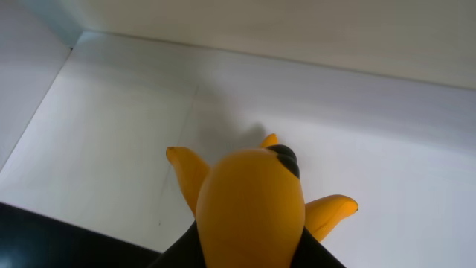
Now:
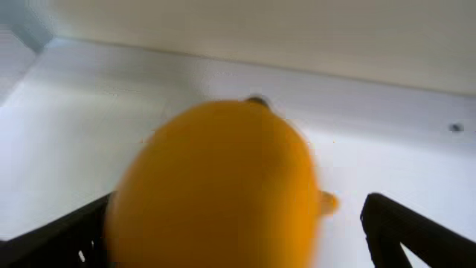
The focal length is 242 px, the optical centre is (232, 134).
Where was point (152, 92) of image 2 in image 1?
[178, 86]
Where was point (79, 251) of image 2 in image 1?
on the gripper
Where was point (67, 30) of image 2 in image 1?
[95, 24]
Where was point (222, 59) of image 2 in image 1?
[242, 53]
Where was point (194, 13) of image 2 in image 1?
[217, 11]
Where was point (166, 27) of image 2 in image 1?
[189, 23]
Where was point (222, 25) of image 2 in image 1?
[244, 23]
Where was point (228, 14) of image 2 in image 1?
[250, 13]
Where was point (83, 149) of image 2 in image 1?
[120, 140]
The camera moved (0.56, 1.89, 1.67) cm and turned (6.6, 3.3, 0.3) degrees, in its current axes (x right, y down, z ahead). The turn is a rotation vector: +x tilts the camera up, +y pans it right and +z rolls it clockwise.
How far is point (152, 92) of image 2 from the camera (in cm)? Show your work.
Match in image 1: (178, 86)
Lens distortion: small
Without the rotation = (178, 86) rotated by (-6.6, -3.3, -0.3) degrees = (164, 114)
Disparity in y = 114 − 92 = 22 px
Pixels from centre = 114 − 134 = -20 px
Depth = (focal length × move down − pixels from centre × move ahead) ÷ disparity = (242 × 1.89 − (-20) × 1.67) ÷ 22 = (457.38 − (-33.4)) ÷ 22 = 490.78 ÷ 22 = 22.3 cm
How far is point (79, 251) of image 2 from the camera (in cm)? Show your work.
Match in image 1: it moves with the camera, so can't triangulate
Depth by eye ≈ 7.2 cm
